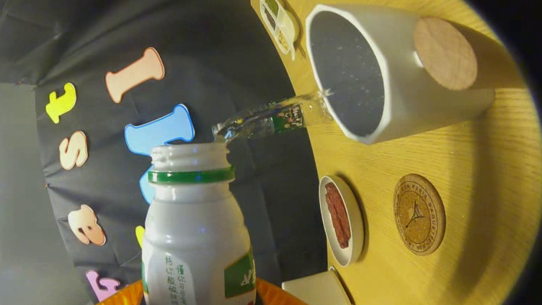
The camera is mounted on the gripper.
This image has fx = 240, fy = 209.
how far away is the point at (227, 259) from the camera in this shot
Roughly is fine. 8 centimetres, roughly.
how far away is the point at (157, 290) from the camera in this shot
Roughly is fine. 7 centimetres, roughly.
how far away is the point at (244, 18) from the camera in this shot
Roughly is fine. 71 centimetres, roughly.
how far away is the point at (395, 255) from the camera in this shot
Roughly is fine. 25 centimetres, roughly.
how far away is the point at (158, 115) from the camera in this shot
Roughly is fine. 73 centimetres, roughly.
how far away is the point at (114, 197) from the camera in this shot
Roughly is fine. 74 centimetres, roughly.
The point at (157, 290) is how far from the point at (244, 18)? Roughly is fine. Roughly 88 centimetres.
